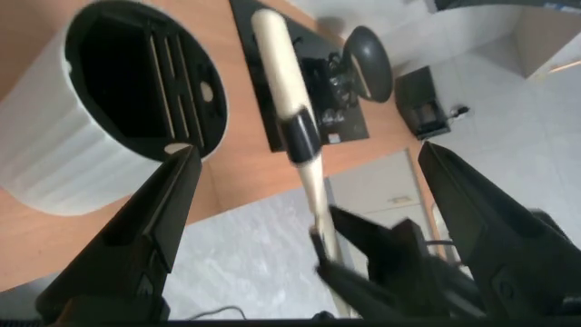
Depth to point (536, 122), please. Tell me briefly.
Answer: It's about 162 centimeters away.
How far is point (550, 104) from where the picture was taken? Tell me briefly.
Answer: It's about 158 centimeters away.
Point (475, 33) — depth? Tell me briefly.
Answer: Roughly 153 centimeters.
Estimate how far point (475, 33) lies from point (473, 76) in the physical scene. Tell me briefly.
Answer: Just about 30 centimeters.
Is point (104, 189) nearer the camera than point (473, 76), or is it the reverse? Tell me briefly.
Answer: Point (104, 189), it seems.
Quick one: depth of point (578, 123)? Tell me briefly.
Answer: 153 centimeters or so.
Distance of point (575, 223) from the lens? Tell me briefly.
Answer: It's 157 centimeters away.
